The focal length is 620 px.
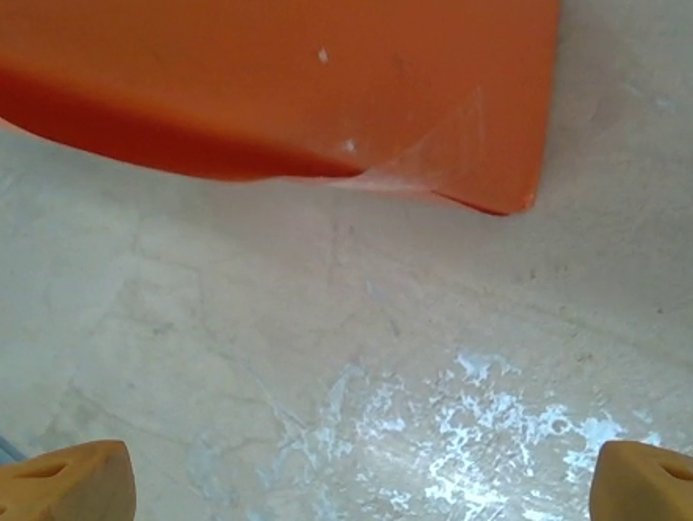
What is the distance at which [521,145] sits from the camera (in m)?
0.16

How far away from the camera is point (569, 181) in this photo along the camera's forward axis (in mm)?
168

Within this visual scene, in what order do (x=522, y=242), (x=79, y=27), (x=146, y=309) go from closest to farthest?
(x=79, y=27), (x=522, y=242), (x=146, y=309)

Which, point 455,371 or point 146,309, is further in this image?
point 146,309

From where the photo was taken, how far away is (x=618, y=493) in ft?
0.28

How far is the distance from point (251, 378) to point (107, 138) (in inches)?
6.83

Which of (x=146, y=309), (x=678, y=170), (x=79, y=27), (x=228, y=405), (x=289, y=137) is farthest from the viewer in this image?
(x=146, y=309)

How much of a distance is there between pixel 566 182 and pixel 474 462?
8.5cm

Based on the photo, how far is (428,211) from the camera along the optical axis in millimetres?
193

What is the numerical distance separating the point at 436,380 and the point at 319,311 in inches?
1.96

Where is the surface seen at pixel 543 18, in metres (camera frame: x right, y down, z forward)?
(0.052, -0.064, 0.159)

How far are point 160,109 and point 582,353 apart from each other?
13.3 cm

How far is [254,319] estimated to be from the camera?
9.24 inches

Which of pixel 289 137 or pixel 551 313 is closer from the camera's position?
pixel 289 137

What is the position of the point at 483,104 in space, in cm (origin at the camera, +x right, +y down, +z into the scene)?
(3.1, -3.5, 13.8)

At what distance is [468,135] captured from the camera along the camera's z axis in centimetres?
13.5

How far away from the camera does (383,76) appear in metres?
0.11

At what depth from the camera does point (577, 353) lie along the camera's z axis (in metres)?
0.17

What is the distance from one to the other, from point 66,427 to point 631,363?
26.4 centimetres

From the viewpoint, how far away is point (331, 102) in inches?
3.79

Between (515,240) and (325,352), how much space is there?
0.254ft

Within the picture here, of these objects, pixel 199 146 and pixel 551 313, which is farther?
pixel 551 313

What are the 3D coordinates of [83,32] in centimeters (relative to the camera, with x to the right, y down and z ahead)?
(-2.7, -2.3, 6.3)
